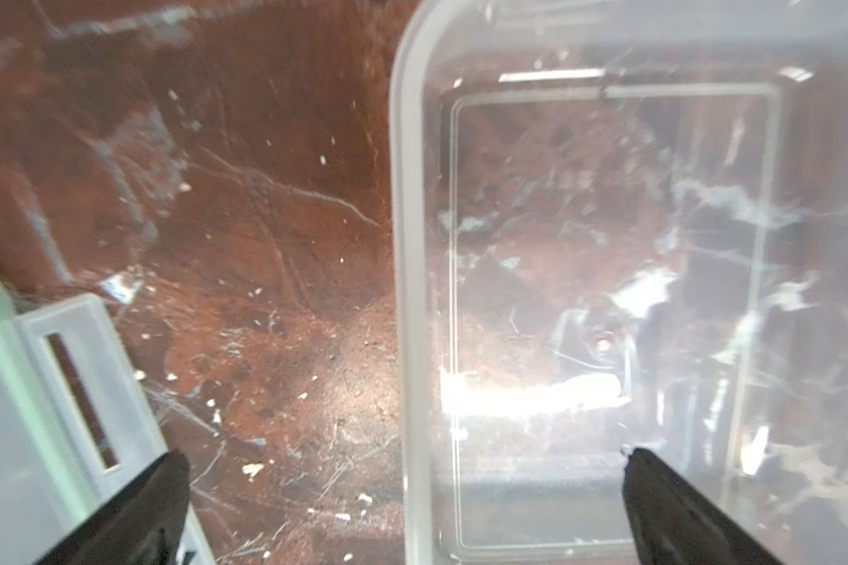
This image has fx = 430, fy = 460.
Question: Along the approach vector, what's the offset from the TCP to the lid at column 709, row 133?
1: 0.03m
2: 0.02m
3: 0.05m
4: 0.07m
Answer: 4

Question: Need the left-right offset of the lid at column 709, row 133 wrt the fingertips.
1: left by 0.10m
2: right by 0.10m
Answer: 2

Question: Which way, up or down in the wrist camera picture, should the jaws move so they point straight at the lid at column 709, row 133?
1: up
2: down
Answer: 1

